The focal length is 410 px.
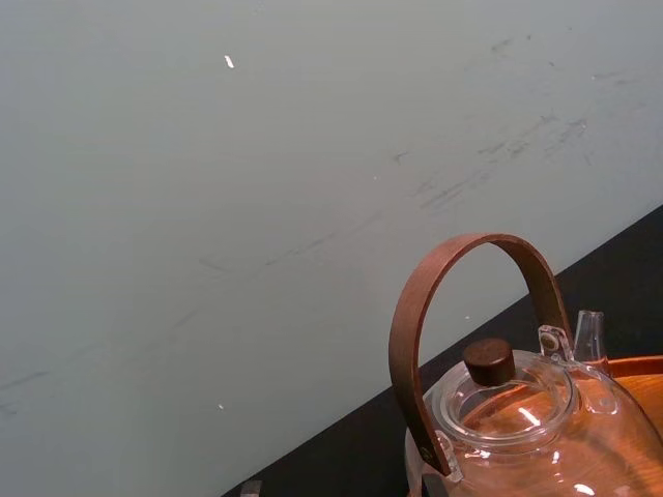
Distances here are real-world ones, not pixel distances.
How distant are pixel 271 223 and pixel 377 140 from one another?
0.442 ft

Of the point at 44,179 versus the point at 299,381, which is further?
the point at 299,381

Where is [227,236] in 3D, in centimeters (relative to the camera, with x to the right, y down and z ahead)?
(-10.1, -1.1, 38.8)

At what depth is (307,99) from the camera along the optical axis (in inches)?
15.22

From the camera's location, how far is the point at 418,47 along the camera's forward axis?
0.408m

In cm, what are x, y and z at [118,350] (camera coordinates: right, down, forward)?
(-20.1, 9.5, 37.9)

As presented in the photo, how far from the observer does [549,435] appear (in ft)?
0.627

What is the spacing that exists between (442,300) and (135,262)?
316 mm

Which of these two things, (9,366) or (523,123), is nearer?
(9,366)

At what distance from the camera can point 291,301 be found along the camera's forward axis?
1.361 ft

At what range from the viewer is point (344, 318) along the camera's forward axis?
43.3 centimetres

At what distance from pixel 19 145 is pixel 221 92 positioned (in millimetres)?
170

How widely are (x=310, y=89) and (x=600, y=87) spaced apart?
13.86 inches

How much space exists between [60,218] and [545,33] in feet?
1.711

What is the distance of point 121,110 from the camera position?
0.349 m

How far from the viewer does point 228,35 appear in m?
0.360

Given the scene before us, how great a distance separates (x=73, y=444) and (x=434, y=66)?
50.9 cm

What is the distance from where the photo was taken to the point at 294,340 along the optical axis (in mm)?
423

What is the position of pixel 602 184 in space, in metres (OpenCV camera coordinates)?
(0.331, -0.079, 0.504)

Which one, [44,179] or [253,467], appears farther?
[253,467]

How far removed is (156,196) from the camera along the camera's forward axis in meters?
0.367
